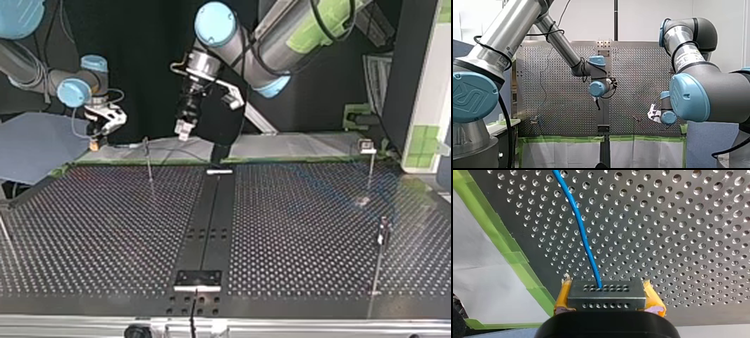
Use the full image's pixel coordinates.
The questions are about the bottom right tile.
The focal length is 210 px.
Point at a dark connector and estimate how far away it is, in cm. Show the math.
Location: (607, 292)
Opposite edges: (569, 293), (644, 293)
Size in the image = 644 − 569 = 75 px
True size ≈ 4.0 cm
Distance = focal length × true size / size in the image = 210 × 4.0 / 75 = 11.2 cm
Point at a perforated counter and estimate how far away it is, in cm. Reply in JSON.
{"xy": [680, 240], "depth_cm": 28.4}
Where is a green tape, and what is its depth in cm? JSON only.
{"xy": [498, 240], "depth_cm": 34.1}
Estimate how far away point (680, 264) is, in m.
0.316
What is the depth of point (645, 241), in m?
0.295
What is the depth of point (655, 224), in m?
0.274
